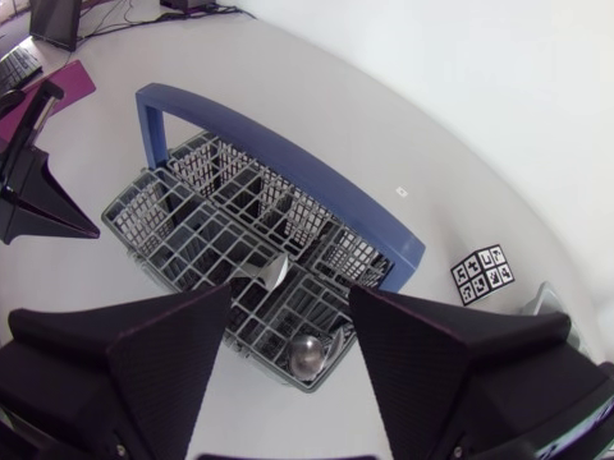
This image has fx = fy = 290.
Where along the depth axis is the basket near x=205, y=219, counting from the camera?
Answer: Roughly 0.219 m
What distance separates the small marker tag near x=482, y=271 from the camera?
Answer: Roughly 0.326 m
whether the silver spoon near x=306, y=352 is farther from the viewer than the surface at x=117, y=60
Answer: Nope
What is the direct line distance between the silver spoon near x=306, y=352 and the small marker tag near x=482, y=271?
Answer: Roughly 0.278 m
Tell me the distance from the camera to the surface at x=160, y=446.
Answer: Roughly 0.057 m
